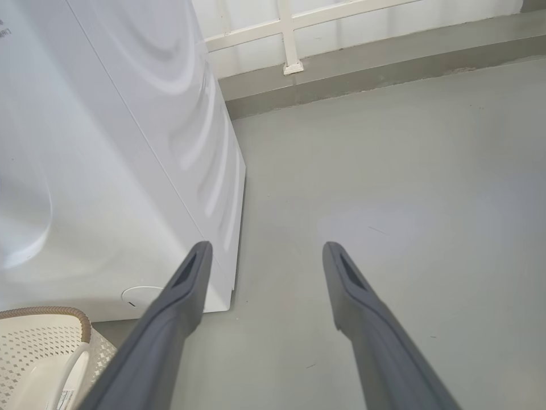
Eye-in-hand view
<question>distance from camera to the low wall ledge at pixel (406, 62)? Give it in centimetres. It may not be in the frame, in which case answer "None".</question>
<answer>82.7</answer>
<question>Point to the washing machine, then give the depth in centimetres. It may not be in the frame, in which case answer "None".</question>
<answer>(121, 142), 23.9 cm</answer>
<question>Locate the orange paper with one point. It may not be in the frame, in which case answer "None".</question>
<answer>None</answer>
<question>From the camera, how far is the spot at pixel (513, 249)? Give it in centimetres.</question>
<answer>44.1</answer>
